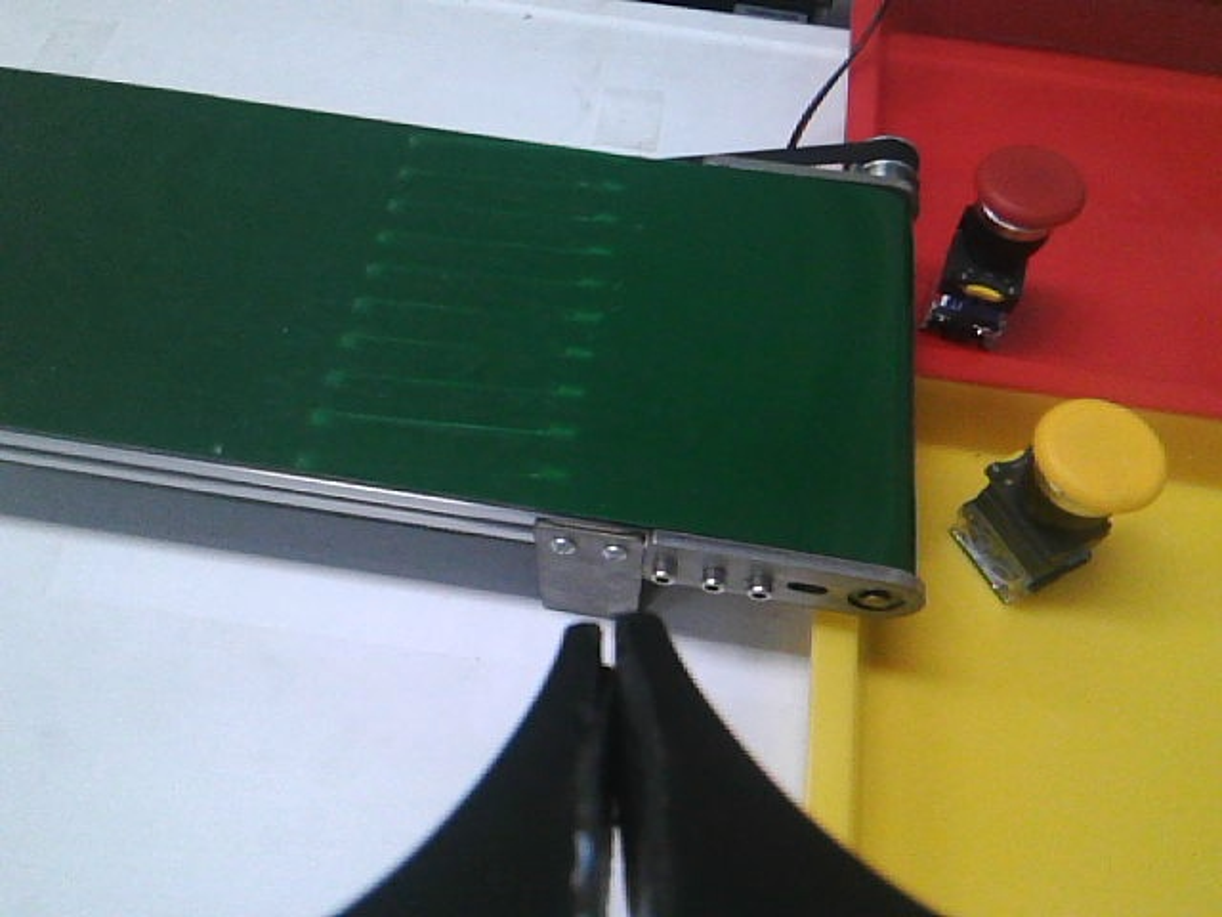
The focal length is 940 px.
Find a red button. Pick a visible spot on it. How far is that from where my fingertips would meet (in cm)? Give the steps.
Where the fingertips would meet: at (629, 694), depth ≈ 11.7 cm
Red button: at (1028, 186), depth ≈ 33.4 cm
Ahead = object depth - fingertip depth = 33.4 - 11.7 = 21.7 cm
Right of the fingertips ≈ 14.6 cm
Down from the fingertips ≈ -12.0 cm
Straight-line distance = √(ahead² + right² + down²) = √(21.7² + 14.6² + (-12.0)²) = 28.8 cm
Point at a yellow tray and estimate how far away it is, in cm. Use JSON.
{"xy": [1016, 759], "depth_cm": 30.9}
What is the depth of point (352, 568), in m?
0.34
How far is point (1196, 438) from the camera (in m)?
0.35
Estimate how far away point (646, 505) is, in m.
0.28
